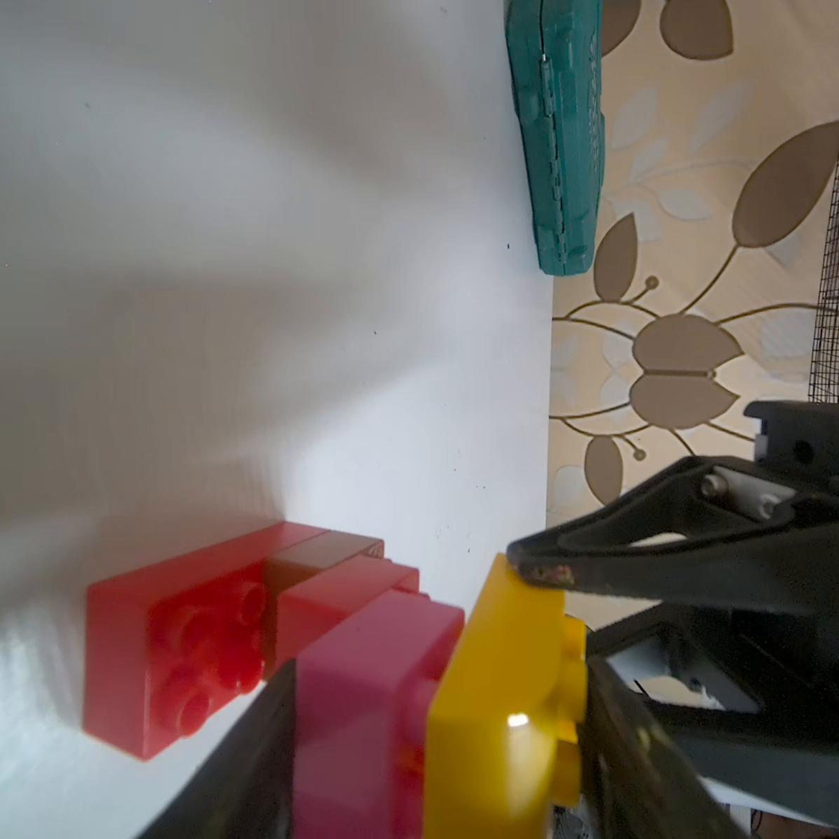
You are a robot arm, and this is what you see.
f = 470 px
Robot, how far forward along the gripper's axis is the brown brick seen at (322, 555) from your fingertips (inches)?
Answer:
about 1.5 inches
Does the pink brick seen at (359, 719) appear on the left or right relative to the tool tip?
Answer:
left
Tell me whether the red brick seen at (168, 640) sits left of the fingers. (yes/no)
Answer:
yes
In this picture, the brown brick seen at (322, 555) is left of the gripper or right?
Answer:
left
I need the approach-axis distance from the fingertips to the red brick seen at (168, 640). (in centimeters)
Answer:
about 0.6 centimeters
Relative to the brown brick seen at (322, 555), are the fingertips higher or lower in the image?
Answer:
lower
